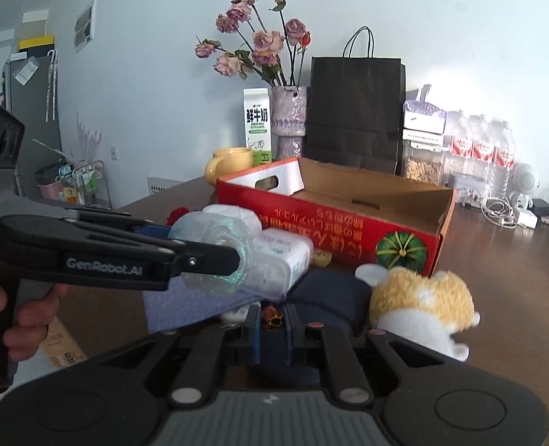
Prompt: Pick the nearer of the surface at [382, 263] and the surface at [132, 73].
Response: surface at [382, 263]

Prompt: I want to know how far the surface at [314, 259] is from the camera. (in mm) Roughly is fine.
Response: 338

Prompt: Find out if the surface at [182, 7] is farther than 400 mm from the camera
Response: Yep

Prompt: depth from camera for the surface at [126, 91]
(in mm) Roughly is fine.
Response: 1337

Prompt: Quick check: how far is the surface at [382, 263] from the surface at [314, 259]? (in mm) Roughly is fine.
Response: 81

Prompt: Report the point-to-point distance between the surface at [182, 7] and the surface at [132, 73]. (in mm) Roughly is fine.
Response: 493

